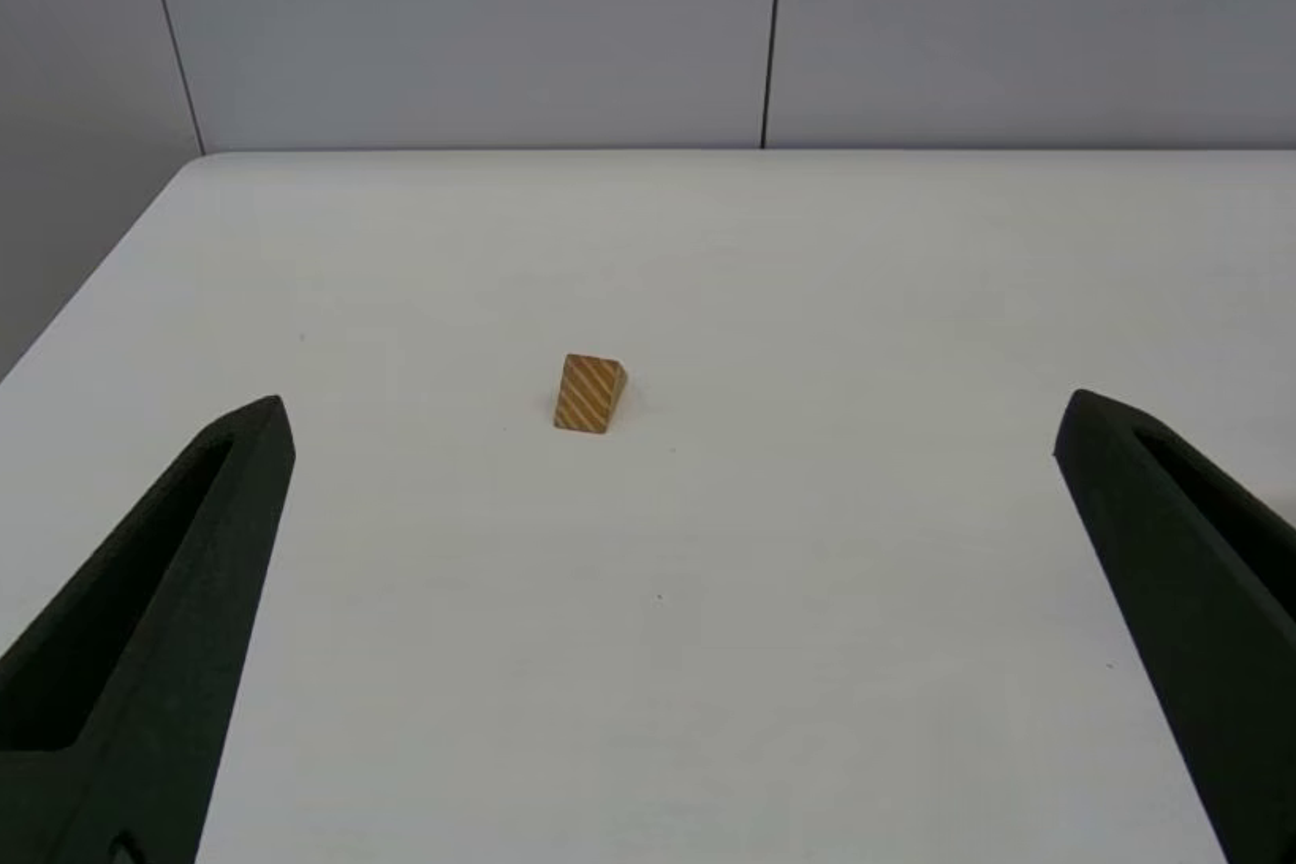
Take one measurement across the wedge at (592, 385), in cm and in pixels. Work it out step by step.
True size: about 3.6 cm
Edge pixels: (583, 432), (598, 356)
Size in pixels = sqrt((598 - 583)^2 + (432 - 356)^2) = 77 px
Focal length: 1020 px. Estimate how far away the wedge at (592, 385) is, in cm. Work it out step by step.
Depth = focal length * true size / size in pixels = 1020 * 3.6 / 77 = 47.7 cm
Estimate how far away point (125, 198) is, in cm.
74.6
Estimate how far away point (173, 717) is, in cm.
8.0
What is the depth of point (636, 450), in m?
0.455
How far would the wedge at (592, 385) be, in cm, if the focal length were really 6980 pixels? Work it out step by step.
Depth = focal length * true size / size in pixels = 6980 * 3.6 / 77 = 326.3 cm
